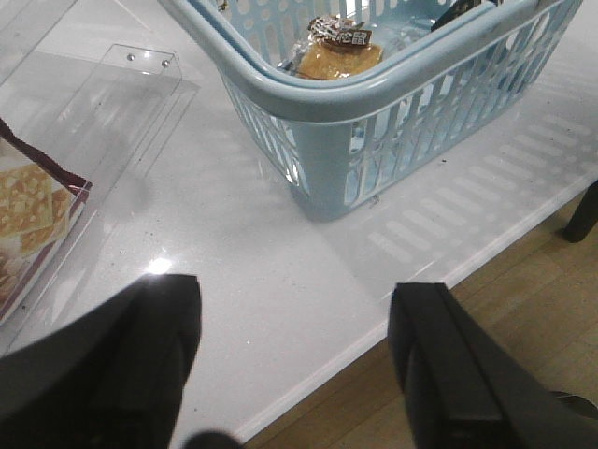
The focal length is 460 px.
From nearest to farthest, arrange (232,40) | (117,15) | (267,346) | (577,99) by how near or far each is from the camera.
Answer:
(232,40)
(267,346)
(577,99)
(117,15)

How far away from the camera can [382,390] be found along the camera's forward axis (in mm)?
1063

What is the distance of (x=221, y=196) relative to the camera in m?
0.432

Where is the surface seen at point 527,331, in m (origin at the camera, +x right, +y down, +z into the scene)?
(0.553, 0.310, 1.121)

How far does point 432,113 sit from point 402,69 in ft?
0.355

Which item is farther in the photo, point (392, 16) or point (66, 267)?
point (392, 16)

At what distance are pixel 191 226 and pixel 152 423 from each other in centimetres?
35.0

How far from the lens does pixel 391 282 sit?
37.3cm

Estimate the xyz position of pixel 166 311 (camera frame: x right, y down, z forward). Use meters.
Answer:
(-0.029, 0.023, 0.099)

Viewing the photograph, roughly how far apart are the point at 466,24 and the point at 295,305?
0.770 ft

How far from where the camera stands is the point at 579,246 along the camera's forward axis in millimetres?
1221

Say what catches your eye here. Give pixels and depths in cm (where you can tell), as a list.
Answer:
- clear acrylic stand (141, 65)
- basket (374, 94): 23.4 cm

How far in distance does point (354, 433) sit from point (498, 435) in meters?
1.070

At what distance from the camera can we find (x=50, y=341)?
3.13 inches

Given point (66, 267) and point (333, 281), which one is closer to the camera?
point (333, 281)

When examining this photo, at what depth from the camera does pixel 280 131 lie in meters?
0.330

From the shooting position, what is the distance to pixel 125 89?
0.521 meters

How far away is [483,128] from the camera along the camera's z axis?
44.3 centimetres
